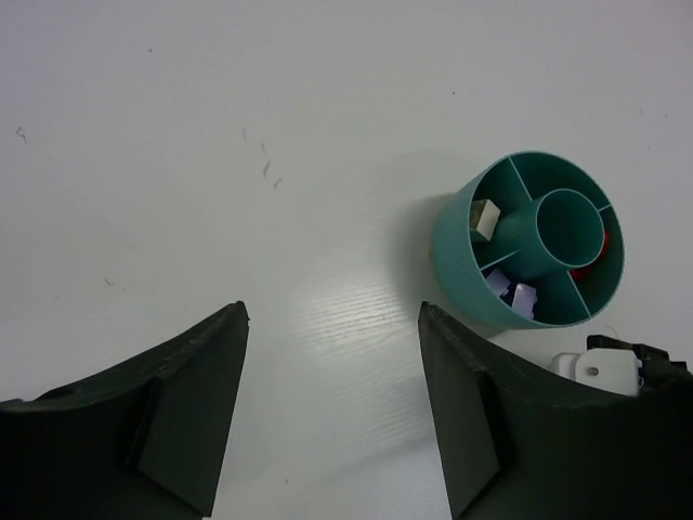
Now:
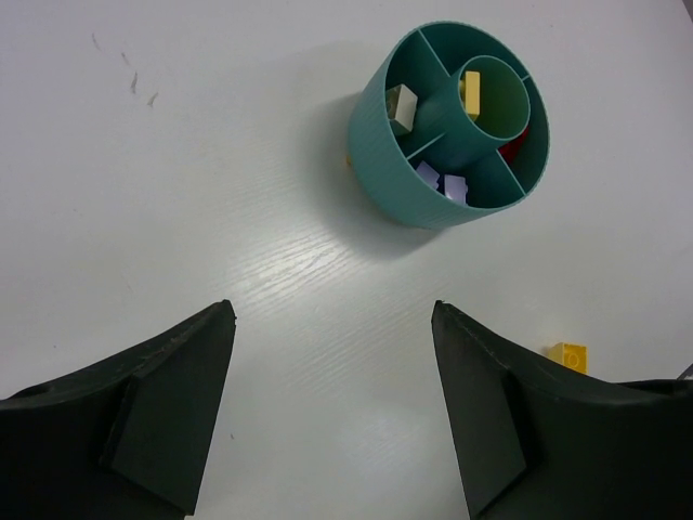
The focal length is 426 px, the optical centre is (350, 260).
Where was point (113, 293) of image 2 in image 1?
hidden
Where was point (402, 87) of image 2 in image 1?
[487, 201]
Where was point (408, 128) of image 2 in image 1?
[487, 237]
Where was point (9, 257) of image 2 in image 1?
[150, 292]
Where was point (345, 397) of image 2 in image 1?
[390, 468]
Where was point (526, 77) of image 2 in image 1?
[606, 207]
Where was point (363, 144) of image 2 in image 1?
[444, 246]
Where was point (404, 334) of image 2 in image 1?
hidden
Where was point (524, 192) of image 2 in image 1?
[590, 314]
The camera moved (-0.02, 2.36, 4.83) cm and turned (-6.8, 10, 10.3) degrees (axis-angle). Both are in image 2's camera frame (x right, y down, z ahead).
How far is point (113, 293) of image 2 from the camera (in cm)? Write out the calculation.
Match in image 1: hidden, so can't triangulate
Estimated depth ≈ 29.2 cm
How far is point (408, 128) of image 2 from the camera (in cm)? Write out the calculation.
Match in image 1: (487, 237)
Lens distortion: small
With the camera's turn undone = (487, 237) rotated by (6.8, -10, -10.3) degrees = (400, 171)
Parallax in y = 171 - 128 = 43 px
Pixels from centre = 171 - 260 = -89 px
Depth = (focal length * move down - pixels from centre * move ahead) / parallax = (426 * 2.36 - (-89) * 4.83) / 43 = (1005.36 - (-429.87)) / 43 = 1435.23 / 43 = 33.4 cm
